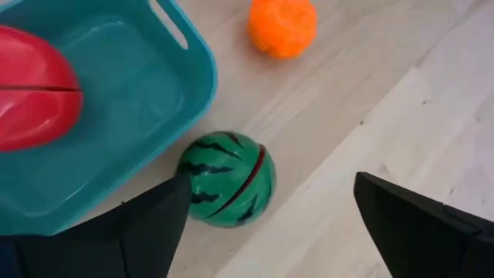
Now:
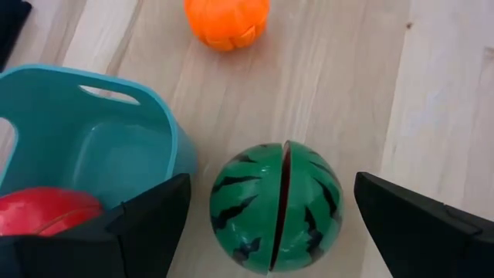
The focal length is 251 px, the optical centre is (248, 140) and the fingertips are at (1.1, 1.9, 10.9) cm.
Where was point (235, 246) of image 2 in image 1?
[192, 191]
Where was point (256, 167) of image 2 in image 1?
[241, 150]
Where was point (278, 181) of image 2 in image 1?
[250, 169]
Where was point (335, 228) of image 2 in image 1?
[258, 213]
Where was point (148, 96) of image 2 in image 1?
[204, 52]
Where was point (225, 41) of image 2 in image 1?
[266, 44]
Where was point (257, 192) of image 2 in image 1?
[234, 167]
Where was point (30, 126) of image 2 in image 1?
out of view
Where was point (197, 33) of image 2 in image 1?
[252, 21]
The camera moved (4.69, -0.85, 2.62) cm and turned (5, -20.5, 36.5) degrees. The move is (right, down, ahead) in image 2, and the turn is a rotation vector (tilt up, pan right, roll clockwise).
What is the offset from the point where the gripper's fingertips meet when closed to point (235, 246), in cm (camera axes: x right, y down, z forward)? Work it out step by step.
Match in image 1: (192, 191)
Lens distortion: small
Corrected for the turn = (192, 191) rotated by (-5, 20.5, -36.5) degrees = (327, 209)
Parallax in x = 327 - 235 = 92 px
Pixels from centre = 327 - 248 = 79 px
Depth = (focal length · move right - pixels from centre · move ahead) / parallax = (251 · 4.69 - 79 · 2.62) / 92 = (1177.19 - 206.98) / 92 = 970.21 / 92 = 10.5 cm
Right of the camera = (x - centre x) · depth / focal length = (235 - 248) · 10.5 / 251 = -0.5 cm
Down from the camera = (y - centre y) · depth / focal length = (246 - 140) · 10.5 / 251 = 4.4 cm
From the fingertips = (right, down, depth) - fingertips = (-0.5, 4.4, 10.5) - (1.1, 1.9, 10.9) = (-1.6, 2.5, -0.4) cm
Between the fingers? no
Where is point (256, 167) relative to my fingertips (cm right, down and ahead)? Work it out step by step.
Match in image 1: (241, 150)
Lens distortion: small
Corrected for the turn = (241, 150) rotated by (-5, 20.5, -36.5) degrees = (343, 145)
Parallax in x = 343 - 256 = 87 px
Pixels from centre = 343 - 248 = 95 px
Depth = (focal length · move right - pixels from centre · move ahead) / parallax = (251 · 4.69 - 95 · 2.62) / 87 = (1177.19 - 248.9) / 87 = 928.29 / 87 = 10.7 cm
Right of the camera = (x - centre x) · depth / focal length = (256 - 248) · 10.7 / 251 = 0.3 cm
Down from the camera = (y - centre y) · depth / focal length = (167 - 140) · 10.7 / 251 = 1.2 cm
From the fingertips = (right, down, depth) - fingertips = (0.3, 1.2, 10.7) - (1.1, 1.9, 10.9) = (-0.8, -0.7, -0.2) cm
Between the fingers? yes
